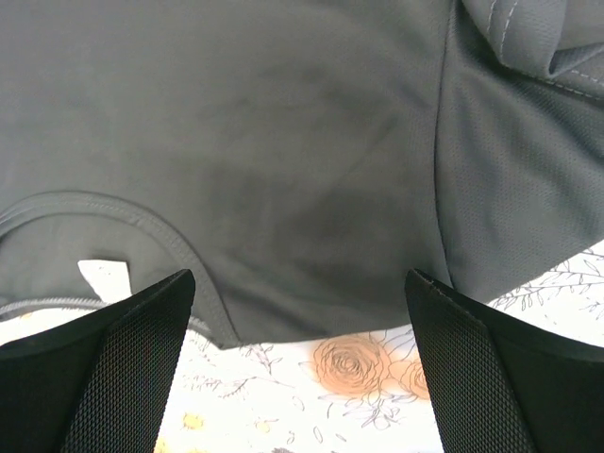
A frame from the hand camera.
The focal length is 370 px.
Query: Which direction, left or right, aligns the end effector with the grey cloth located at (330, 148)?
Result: right
